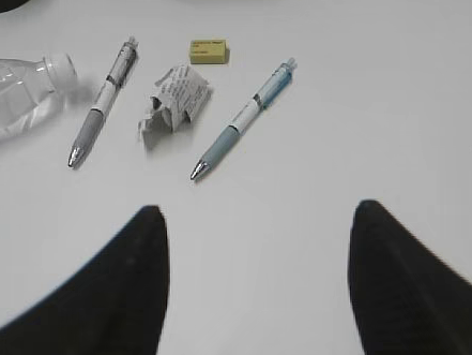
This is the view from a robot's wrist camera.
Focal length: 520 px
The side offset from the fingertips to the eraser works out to 3.6 cm left.
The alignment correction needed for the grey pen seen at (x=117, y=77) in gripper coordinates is 11.8 cm left and 7.2 cm down.
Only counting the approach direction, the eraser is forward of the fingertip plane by 35.9 cm.
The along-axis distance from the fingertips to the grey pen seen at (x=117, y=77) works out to 34.1 cm.
